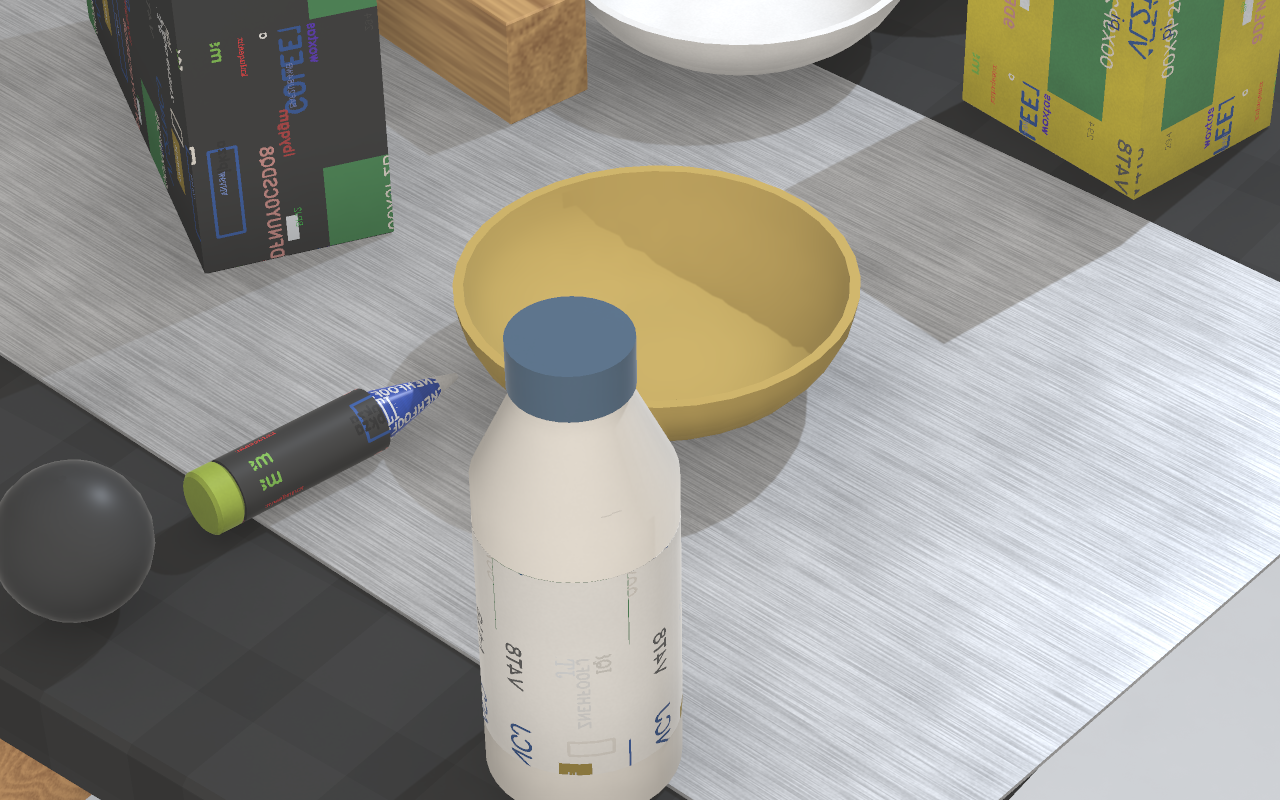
If I'm looking through this camera, how far away is the bowl seen at column 682, row 282?
A) 37.1 in
B) 17.2 in
Answer:
A
Can you tell how far the bottle seen at column 577, row 565 is from the camera?
A) 13.4 in
B) 28.7 in
Answer:
B
Compared with the spot at pixel column 533, row 579, is the spot at pixel column 239, row 112 farther from the camera?
A) Yes
B) No
Answer:
A
Looking at this photo, is the spot at pixel column 232, row 153 or the ball seen at column 74, row 541 farther from where the picture was taken?
A) the spot at pixel column 232, row 153
B) the ball seen at column 74, row 541
Answer:
A
Please tell me the depth of the spot at pixel column 665, row 678 as seen from the camera.
A) 14.3 in
B) 30.2 in
C) 3.2 in
D) 6.8 in
Answer:
B
